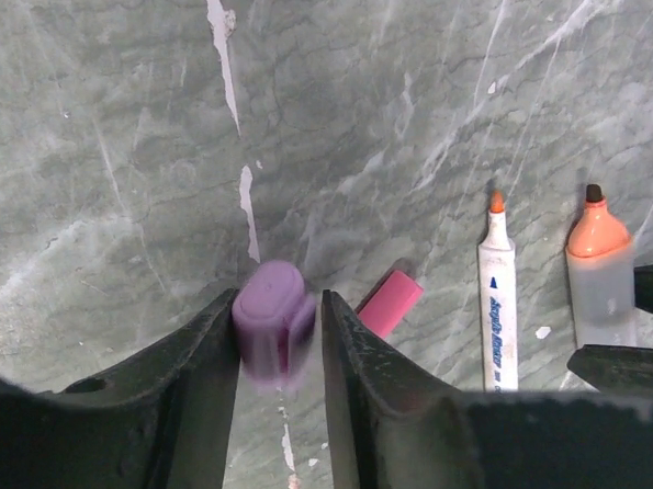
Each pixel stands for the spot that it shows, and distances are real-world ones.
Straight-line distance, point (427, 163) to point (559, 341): 11.4 cm.
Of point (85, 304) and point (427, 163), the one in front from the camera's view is point (85, 304).
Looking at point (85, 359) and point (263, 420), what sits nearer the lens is point (85, 359).
